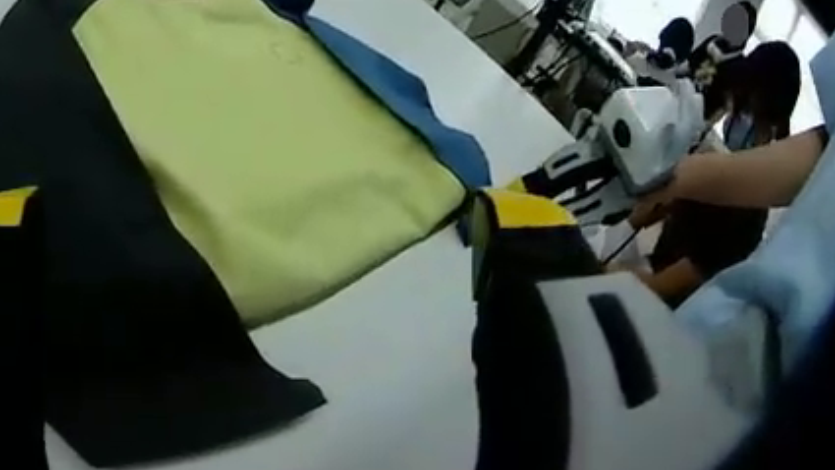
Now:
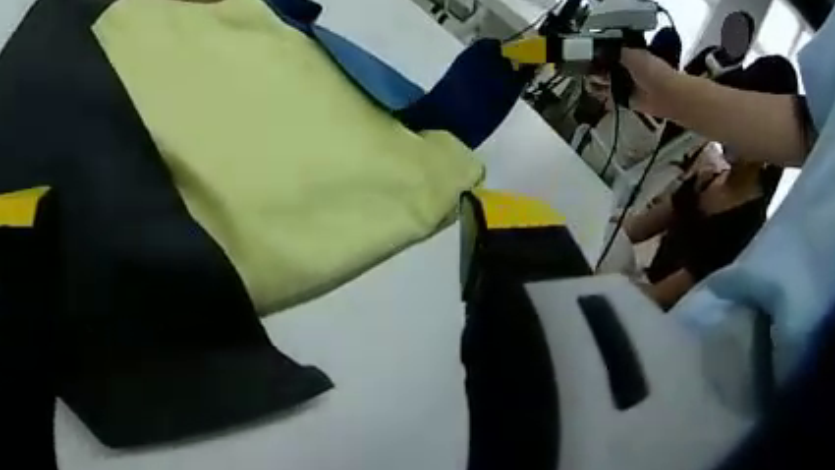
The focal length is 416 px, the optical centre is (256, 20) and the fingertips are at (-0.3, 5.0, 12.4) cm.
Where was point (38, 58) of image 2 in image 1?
[18, 59]
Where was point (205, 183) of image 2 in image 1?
[188, 191]
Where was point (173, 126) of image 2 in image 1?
[155, 131]
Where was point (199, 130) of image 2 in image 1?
[183, 134]
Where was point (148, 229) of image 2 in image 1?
[129, 237]
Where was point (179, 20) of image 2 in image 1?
[166, 16]
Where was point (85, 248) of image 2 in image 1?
[67, 257]
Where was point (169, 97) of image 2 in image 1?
[152, 99]
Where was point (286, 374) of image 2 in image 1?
[277, 389]
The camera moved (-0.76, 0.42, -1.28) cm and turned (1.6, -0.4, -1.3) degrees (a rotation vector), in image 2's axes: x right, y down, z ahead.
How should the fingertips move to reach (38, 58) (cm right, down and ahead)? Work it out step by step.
Same point in image 1: (18, 59)
Lens distortion: too large to triangulate
Depth: about 23.6 cm
Right of the camera: about -13.8 cm
Down from the camera: about 2.4 cm
From the fingertips = (right, down, depth) - fingertips = (-13.8, 2.4, 23.6) - (-0.3, 5.0, 12.4) = (-13.5, -2.6, 11.2) cm
Between the fingers? no
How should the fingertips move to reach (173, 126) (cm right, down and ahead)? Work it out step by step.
Same point in image 1: (155, 131)
Lens distortion: too large to triangulate
Depth: about 22.6 cm
Right of the camera: about -4.6 cm
Down from the camera: about 6.0 cm
From the fingertips = (right, down, depth) - fingertips = (-4.6, 6.0, 22.6) - (-0.3, 5.0, 12.4) = (-4.3, 1.0, 10.2) cm
Between the fingers? no
